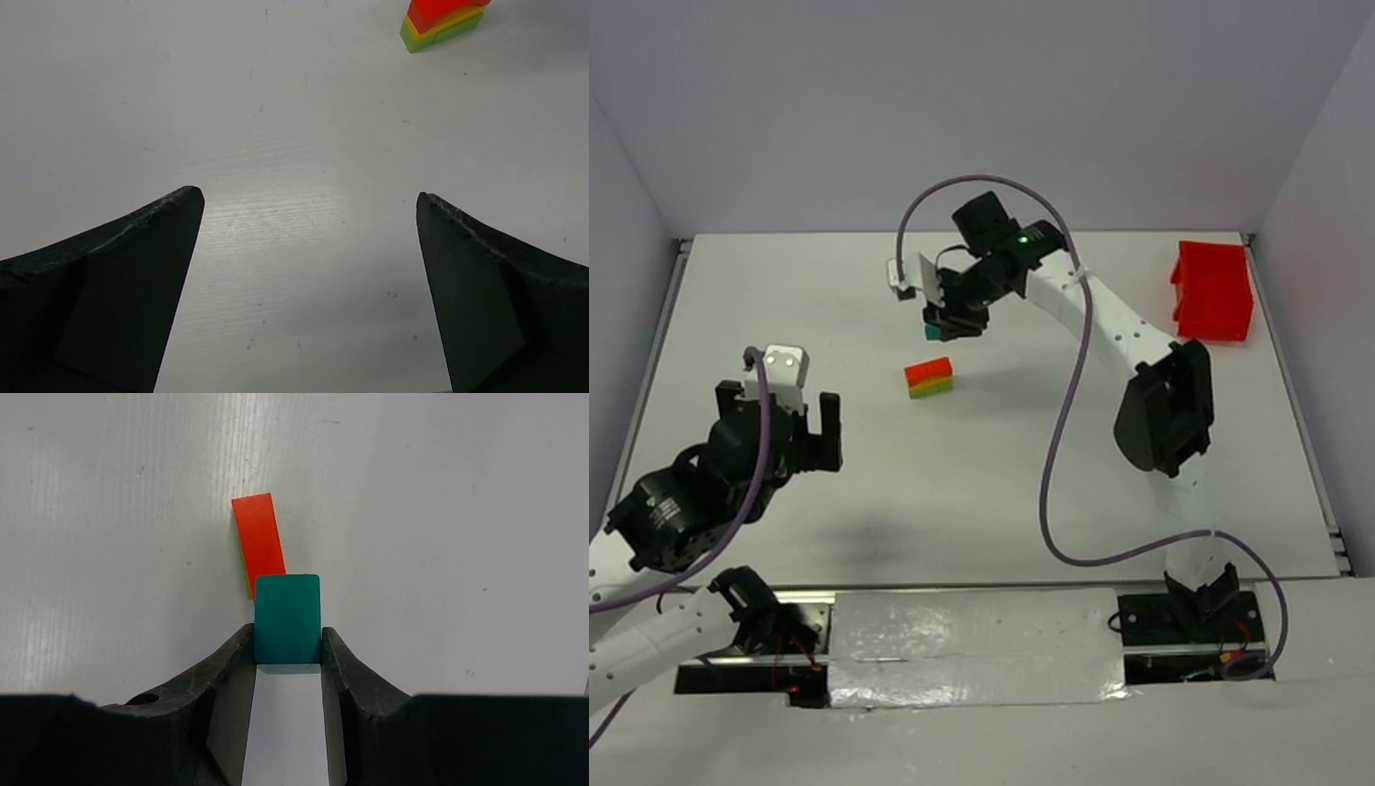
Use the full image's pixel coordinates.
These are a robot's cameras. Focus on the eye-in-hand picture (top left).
How far do the fingertips need to slide left or right to match up with the yellow-green bar at pixel (441,33)? Answer: Approximately 4.7 in to the right.
Would the hand remain short of the yellow-green bar at pixel (441,33) following a 23 in forward move along its axis? True or false? Answer: False.
